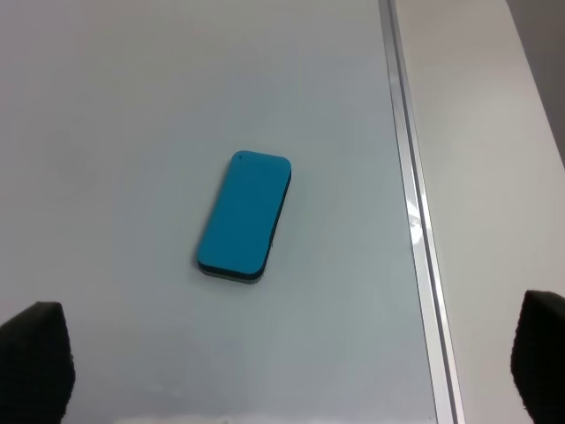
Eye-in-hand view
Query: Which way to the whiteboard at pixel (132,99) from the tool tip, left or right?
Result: Left.
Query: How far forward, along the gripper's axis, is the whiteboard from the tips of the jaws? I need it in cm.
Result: 40.3 centimeters.
